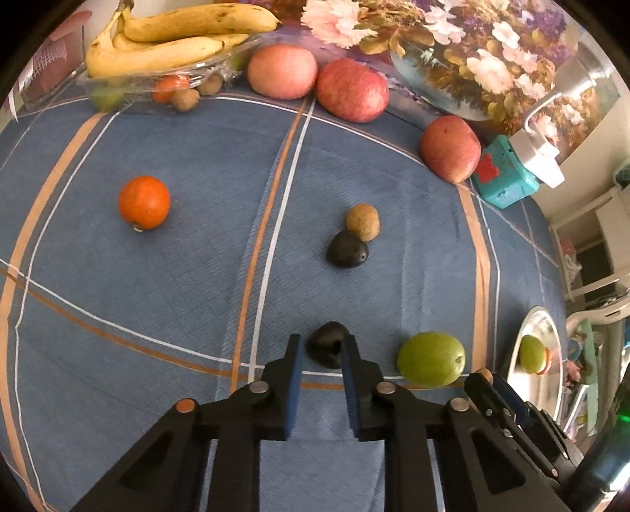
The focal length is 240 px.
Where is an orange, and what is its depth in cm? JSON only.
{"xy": [145, 198], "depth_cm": 10.9}
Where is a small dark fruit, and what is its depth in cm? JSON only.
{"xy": [349, 251], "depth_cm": 15.4}
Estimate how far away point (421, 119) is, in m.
0.262
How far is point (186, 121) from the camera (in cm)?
15.9
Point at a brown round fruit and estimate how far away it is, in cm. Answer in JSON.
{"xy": [362, 219], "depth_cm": 16.2}
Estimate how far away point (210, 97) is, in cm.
17.5
